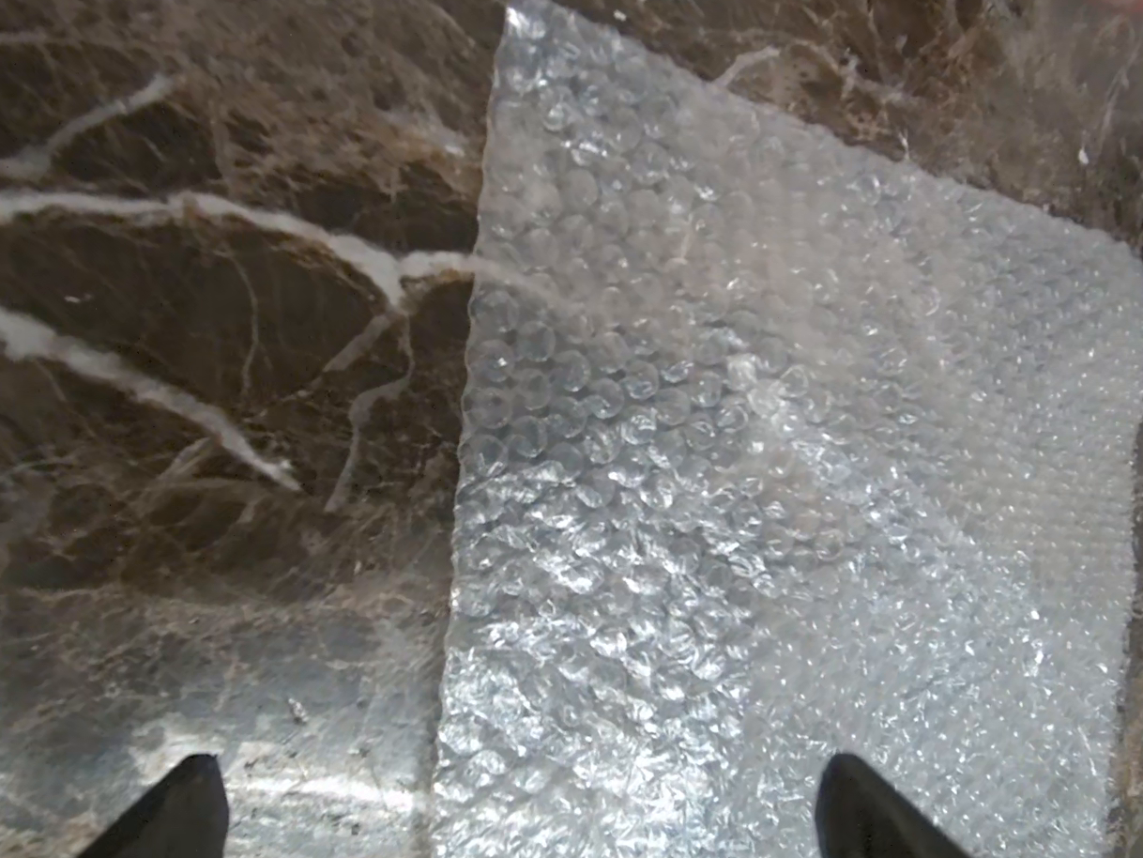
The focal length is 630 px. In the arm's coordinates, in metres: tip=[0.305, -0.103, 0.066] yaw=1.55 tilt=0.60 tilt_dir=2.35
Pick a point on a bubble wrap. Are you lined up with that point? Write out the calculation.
Bubble wrap: pixel (805, 393)
Spot straight below the gripper: (413, 655)
Error right in the picture ≈ 0.123 m
Error up in the picture ≈ 0.056 m
Picture right, in the arm's axes = (cos(yaw), sin(yaw)) = (cos(1.55), sin(1.55)) = (0.021, 1.000)
Picture up, in the arm's axes = (-sin(yaw), cos(yaw)) = (-1.000, 0.021)
Move = error right × picture right + error up × picture up = 0.123 × (0.021, 1.000) + 0.056 × (-1.000, 0.021) = (-0.053, 0.124) m
New position = tip + move = (0.305, -0.103) + (-0.053, 0.124) = (0.252, 0.021) m
Distance to move = √((-0.053)² + 0.124²) = 0.135 m
Lined up (within 0.02 m)? 0.135 ≥ 0.02, so no
